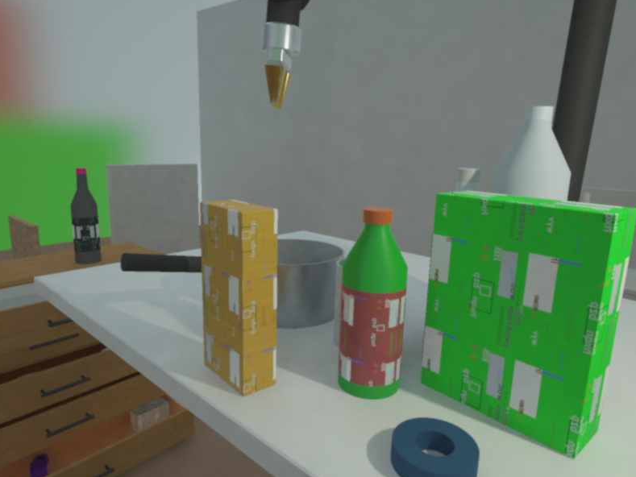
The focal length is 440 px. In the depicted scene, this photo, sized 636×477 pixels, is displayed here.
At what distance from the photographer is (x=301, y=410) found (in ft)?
1.44

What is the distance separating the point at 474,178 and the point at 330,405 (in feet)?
1.17

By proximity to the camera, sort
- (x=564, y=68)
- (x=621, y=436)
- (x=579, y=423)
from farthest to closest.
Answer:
(x=564, y=68)
(x=621, y=436)
(x=579, y=423)

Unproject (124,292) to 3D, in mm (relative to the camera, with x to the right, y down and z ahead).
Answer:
(-331, 93, 757)

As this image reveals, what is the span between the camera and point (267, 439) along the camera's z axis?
0.39 metres

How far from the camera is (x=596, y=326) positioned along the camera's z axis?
35.3 cm

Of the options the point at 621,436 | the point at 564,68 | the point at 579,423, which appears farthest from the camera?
the point at 564,68

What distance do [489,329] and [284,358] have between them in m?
0.24

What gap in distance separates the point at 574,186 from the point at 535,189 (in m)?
0.24

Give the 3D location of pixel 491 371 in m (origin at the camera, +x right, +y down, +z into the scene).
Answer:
(0.167, 0.129, 0.427)

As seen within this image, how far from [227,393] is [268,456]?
3.69 inches

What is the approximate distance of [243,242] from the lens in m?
0.42

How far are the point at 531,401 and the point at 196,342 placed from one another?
395 millimetres

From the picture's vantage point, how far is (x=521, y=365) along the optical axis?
40.4 centimetres

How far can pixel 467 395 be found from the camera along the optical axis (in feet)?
1.48

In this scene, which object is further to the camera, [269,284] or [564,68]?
[564,68]

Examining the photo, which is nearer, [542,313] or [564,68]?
[542,313]

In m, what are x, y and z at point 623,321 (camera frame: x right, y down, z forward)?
(0.480, 0.130, 0.695)

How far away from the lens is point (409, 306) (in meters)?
0.73

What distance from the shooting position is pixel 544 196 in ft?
1.73

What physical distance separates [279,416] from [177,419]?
1239 mm

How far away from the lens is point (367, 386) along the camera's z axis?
18.00 inches
